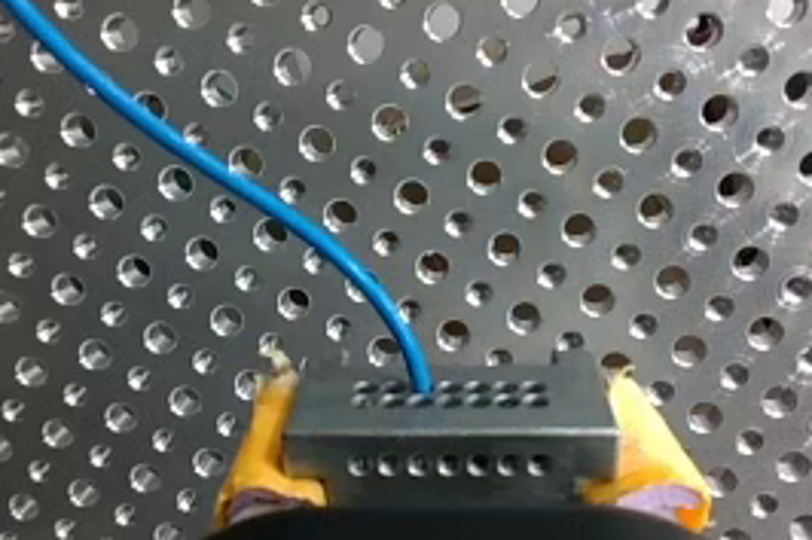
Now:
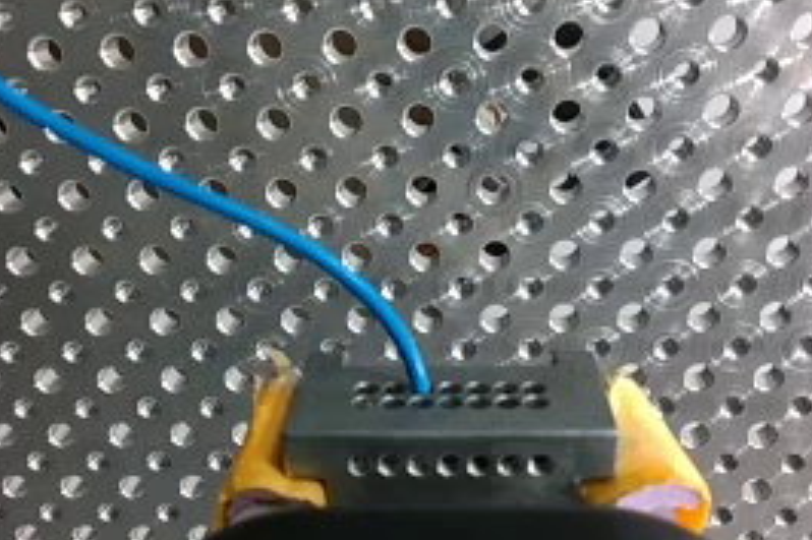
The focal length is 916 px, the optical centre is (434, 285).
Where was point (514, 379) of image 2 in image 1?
on the gripper
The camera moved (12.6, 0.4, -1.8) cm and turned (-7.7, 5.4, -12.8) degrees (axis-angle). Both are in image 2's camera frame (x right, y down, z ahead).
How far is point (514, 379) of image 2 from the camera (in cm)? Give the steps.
In image 1: it moves with the camera, so can't triangulate
Depth ≈ 12.2 cm
